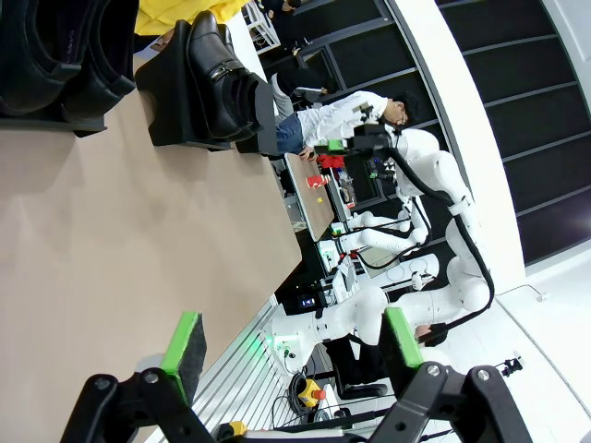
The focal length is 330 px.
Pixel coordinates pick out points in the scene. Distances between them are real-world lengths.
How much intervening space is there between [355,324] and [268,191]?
0.517 meters

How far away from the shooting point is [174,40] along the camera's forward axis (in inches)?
20.29

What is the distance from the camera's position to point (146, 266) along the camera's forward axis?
0.444m

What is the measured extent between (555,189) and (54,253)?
207.84 inches

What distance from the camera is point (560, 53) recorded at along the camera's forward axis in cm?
324.7

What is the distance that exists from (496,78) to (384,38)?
166.0cm

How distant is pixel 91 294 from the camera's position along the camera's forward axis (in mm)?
333

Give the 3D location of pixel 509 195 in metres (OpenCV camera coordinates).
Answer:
(2.924, -0.429, 3.918)

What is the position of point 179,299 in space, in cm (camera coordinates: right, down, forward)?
(-18.0, 11.4, 49.5)

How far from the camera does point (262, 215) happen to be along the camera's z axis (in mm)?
981

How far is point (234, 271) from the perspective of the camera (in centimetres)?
70.1

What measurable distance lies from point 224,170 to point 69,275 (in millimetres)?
547

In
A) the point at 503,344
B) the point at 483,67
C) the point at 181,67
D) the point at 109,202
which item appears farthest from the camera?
the point at 483,67

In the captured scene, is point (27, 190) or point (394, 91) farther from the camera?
point (394, 91)

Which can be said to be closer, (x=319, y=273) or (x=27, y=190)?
(x=27, y=190)

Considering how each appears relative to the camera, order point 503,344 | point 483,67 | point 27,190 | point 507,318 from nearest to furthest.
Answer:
point 27,190 → point 503,344 → point 507,318 → point 483,67

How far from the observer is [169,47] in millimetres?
518

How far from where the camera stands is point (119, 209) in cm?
42.4

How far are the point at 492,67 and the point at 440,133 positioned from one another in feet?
4.075

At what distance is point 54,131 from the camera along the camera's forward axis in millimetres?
329

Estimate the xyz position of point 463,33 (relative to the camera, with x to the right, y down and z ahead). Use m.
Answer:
(2.297, -2.637, 3.640)

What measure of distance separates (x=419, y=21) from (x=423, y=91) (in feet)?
3.341
